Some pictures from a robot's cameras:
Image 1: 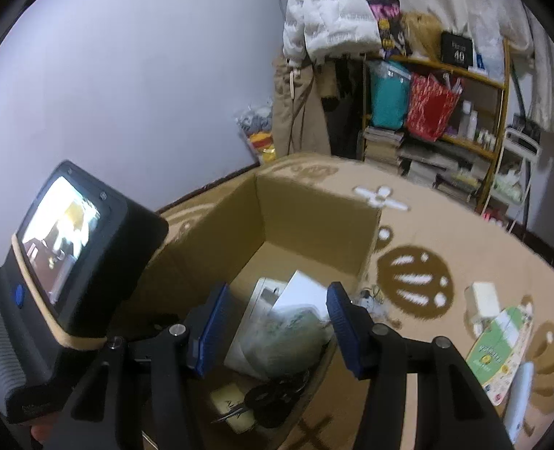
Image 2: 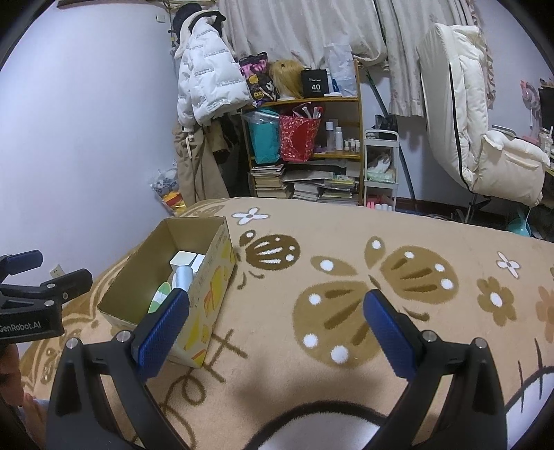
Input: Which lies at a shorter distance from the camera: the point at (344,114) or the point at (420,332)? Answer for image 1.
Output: The point at (420,332) is nearer the lens.
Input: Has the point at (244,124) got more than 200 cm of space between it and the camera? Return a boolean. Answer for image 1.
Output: False
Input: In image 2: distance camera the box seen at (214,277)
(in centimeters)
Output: It's roughly 31.8 cm from the lens.
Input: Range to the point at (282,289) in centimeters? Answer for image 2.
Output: It's about 35.8 cm away.
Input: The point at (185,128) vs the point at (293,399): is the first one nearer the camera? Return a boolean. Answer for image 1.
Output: False
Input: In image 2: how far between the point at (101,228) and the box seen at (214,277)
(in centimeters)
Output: I get 114.0 cm.
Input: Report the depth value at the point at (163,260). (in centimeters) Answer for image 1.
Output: It's about 16.4 cm away.
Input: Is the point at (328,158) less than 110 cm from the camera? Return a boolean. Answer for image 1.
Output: True
